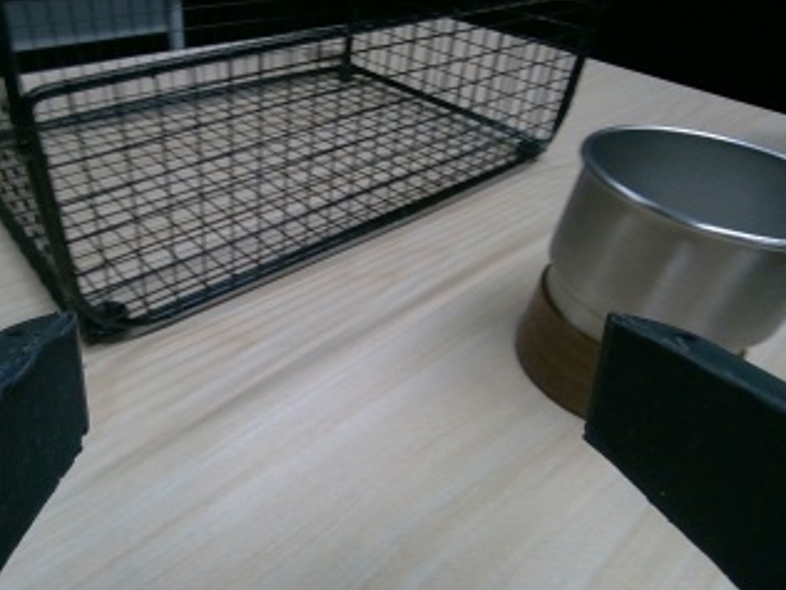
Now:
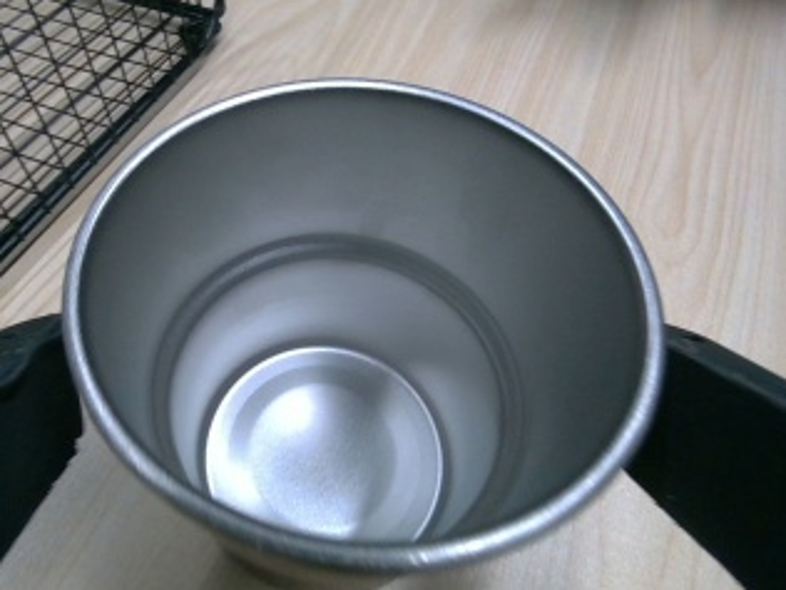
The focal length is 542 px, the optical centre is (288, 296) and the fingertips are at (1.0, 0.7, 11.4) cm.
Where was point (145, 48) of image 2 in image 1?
[483, 152]
